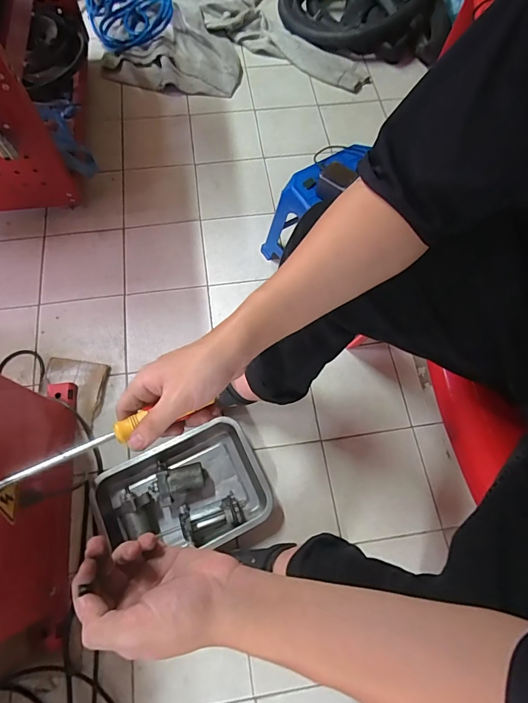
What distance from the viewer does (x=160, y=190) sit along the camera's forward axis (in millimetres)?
1109

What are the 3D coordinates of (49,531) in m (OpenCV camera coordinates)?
(-0.398, 0.331, 0.757)

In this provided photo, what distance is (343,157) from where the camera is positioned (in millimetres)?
824

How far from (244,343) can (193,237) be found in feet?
2.59

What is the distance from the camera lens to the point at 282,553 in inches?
28.36

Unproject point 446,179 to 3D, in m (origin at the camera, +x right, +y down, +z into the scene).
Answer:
(0.141, -0.134, 0.307)

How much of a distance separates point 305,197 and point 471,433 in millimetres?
521

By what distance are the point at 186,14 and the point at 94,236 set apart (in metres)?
0.95

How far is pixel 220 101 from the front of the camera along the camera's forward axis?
125.7cm

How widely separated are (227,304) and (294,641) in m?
0.79

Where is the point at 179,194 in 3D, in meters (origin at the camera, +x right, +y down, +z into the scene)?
(-0.238, -0.445, 1.107)

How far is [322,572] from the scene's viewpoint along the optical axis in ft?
1.91

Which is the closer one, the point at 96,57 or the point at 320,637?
the point at 320,637

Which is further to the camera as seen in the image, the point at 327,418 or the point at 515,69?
the point at 327,418

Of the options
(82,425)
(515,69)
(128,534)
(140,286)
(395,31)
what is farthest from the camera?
(395,31)

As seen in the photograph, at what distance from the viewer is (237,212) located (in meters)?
1.09

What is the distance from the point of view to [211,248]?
40.96 inches

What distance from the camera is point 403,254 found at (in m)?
0.38

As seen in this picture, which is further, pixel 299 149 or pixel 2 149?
pixel 299 149

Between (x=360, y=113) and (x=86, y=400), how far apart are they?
1.20 meters

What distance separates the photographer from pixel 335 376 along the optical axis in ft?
3.02

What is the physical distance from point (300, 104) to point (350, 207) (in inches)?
44.64

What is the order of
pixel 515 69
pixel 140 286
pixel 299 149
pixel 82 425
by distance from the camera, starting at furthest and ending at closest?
1. pixel 299 149
2. pixel 140 286
3. pixel 82 425
4. pixel 515 69
